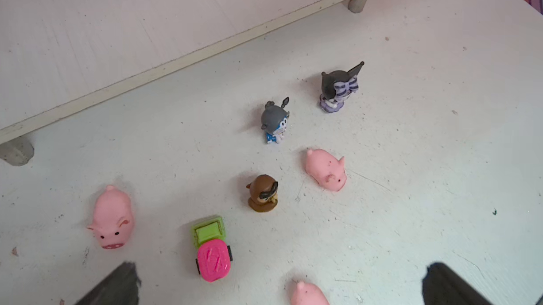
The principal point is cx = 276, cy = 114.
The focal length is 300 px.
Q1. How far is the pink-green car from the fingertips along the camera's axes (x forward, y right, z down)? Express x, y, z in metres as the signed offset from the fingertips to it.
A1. [0.151, -0.055, 0.060]

